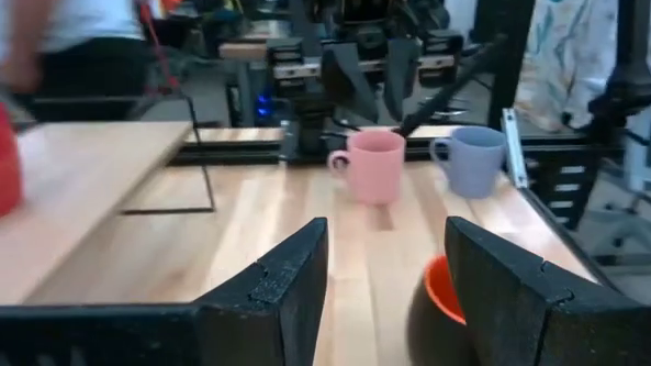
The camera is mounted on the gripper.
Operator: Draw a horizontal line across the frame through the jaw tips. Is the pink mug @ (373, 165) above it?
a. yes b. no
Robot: a
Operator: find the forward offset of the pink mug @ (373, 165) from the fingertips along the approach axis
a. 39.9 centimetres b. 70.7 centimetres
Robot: a
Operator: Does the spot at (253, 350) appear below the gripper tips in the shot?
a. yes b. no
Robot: a
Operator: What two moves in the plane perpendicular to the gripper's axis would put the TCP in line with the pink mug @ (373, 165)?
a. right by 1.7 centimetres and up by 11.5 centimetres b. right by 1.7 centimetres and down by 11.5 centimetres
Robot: b
